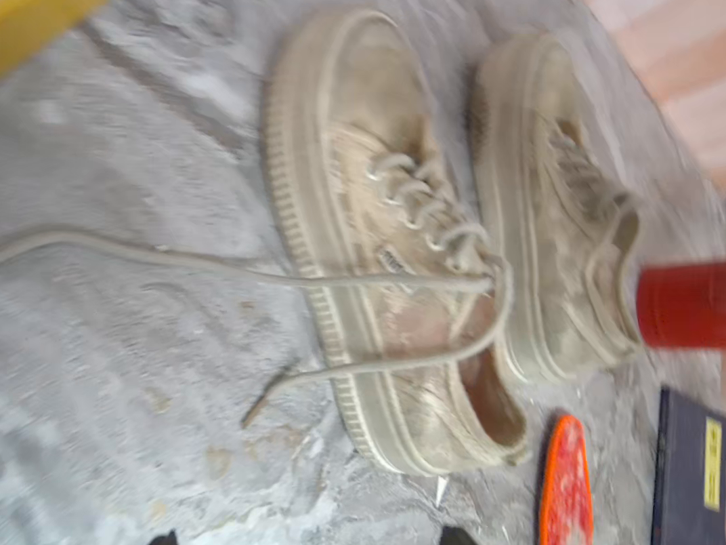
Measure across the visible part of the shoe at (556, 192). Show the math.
True span ≈ 22.6 cm
Endpoints: (536, 32), (579, 373)
Span in the image = sqrt((579 - 536)^2 + (373 - 32)^2) = 344 px
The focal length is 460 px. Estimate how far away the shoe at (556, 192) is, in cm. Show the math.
Depth = focal length * true span / span in the image = 460 * 22.6 / 344 = 30.2 cm
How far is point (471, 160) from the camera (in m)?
0.349
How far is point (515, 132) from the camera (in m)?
0.320
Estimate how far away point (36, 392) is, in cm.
18.5
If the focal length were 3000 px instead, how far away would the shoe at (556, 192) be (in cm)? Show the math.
Depth = focal length * true span / span in the image = 3000 * 22.6 / 344 = 197.1 cm
